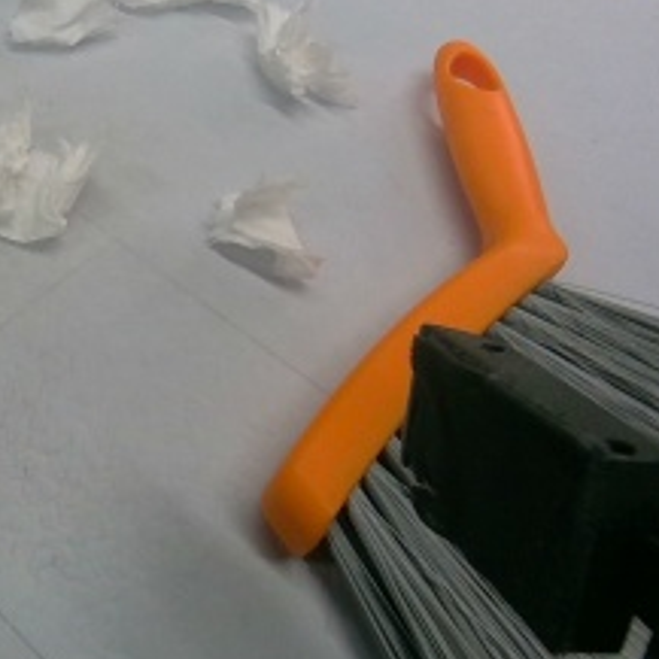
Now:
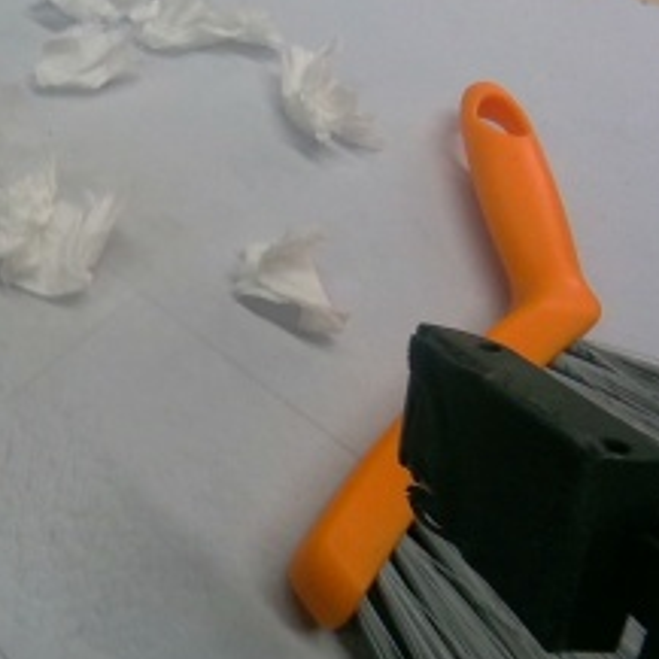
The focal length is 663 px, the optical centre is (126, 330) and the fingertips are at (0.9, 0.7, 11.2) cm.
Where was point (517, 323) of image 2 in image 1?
[486, 265]
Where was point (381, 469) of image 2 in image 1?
[348, 404]
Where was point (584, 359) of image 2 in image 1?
[550, 299]
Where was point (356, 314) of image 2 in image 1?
[329, 259]
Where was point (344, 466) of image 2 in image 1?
[316, 404]
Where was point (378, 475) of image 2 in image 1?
[346, 409]
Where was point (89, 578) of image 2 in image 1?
[62, 511]
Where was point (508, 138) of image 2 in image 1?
[480, 93]
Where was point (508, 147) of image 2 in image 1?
[480, 101]
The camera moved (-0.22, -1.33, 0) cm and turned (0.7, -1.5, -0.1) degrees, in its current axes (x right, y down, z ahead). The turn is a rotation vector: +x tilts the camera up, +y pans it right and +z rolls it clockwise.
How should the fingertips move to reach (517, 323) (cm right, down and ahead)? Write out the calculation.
Same point in image 1: (486, 265)
Lens distortion: small
With the camera's turn undone = (486, 265) rotated by (-0.7, 1.5, 0.1) degrees = (508, 273)
Parallax in y = 273 - 323 = -50 px
Pixels from centre = 273 - 330 = -57 px
Depth = (focal length * move down - pixels from centre * move ahead) / parallax = (663 * (-1.33) - (-57) * 0) / (-50) = (-881.79 - 0) / (-50) = -881.79 / (-50) = 17.6 cm
Right of the camera = (x - centre x) * depth / focal length = (517 - 126) * 17.6 / 663 = 10.4 cm
Down from the camera = (y - centre y) * depth / focal length = (323 - 330) * 17.6 / 663 = -0.2 cm
From the fingertips = (right, down, depth) - fingertips = (10.4, -0.2, 17.6) - (0.9, 0.7, 11.2) = (9.5, -0.9, 6.4) cm
Between the fingers? no
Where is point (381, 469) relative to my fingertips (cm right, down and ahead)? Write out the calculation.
Same point in image 1: (348, 404)
Lens distortion: small
With the camera's turn undone = (348, 404) rotated by (-0.7, 1.5, 0.1) degrees = (368, 413)
Parallax in y = 413 - 469 = -56 px
Pixels from centre = 413 - 330 = 83 px
Depth = (focal length * move down - pixels from centre * move ahead) / parallax = (663 * (-1.33) - 83 * 0) / (-56) = (-881.79 - 0) / (-56) = -881.79 / (-56) = 15.7 cm
Right of the camera = (x - centre x) * depth / focal length = (381 - 126) * 15.7 / 663 = 6.0 cm
Down from the camera = (y - centre y) * depth / focal length = (469 - 330) * 15.7 / 663 = 3.3 cm
From the fingertips = (right, down, depth) - fingertips = (6.0, 3.3, 15.7) - (0.9, 0.7, 11.2) = (5.1, 2.6, 4.5) cm
Between the fingers? no
